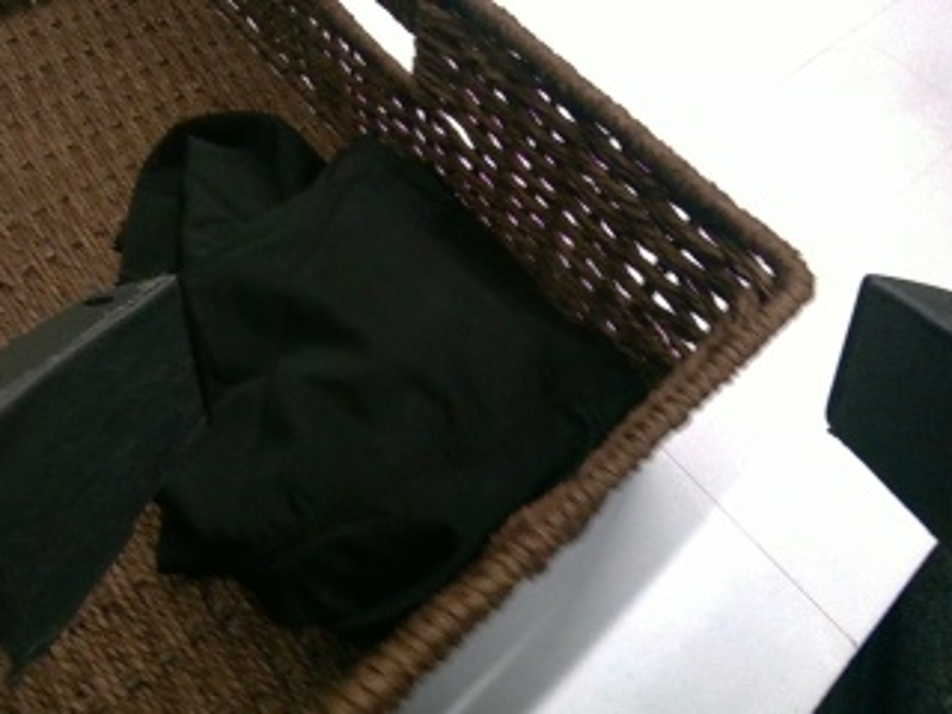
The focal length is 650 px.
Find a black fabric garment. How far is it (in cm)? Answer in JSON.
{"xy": [412, 394], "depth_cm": 17.5}
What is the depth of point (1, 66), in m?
0.31
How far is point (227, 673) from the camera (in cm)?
20.3
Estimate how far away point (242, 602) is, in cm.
21.3
